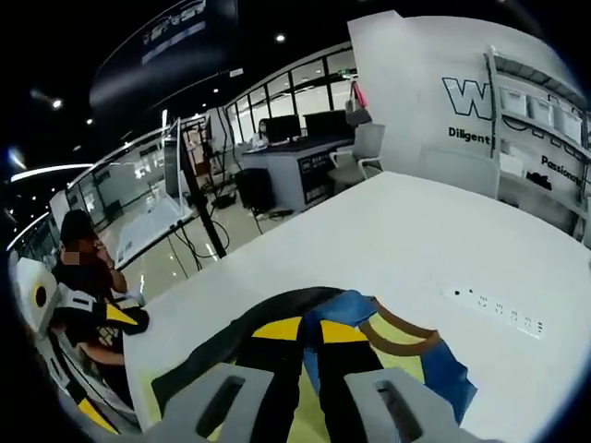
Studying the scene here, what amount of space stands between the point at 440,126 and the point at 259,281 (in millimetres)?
2435

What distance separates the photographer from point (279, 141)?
98.86 inches

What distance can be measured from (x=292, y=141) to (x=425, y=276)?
8.675ft

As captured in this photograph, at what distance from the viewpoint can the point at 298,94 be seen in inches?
131.18

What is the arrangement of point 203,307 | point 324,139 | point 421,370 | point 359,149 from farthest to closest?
1. point 324,139
2. point 359,149
3. point 203,307
4. point 421,370

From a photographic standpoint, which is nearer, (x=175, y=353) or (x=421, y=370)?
(x=421, y=370)

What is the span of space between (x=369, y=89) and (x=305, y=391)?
270.1 cm

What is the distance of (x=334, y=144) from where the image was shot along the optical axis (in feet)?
6.890

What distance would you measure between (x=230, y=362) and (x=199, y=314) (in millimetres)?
136

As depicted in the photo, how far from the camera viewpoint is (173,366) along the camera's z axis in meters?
0.214

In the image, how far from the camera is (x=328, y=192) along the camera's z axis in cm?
229.4

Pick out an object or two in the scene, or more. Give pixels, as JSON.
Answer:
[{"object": "power strip", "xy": [494, 309]}]

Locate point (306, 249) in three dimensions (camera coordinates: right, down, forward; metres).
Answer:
(0.005, 0.046, 0.452)

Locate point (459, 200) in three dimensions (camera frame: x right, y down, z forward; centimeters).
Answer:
(56.3, -10.6, 53.8)

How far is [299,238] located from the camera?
49.5 cm

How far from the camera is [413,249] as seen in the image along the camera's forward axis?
38.5 centimetres

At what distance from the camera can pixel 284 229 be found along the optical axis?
54.6 cm

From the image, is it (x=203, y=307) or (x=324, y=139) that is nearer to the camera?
(x=203, y=307)
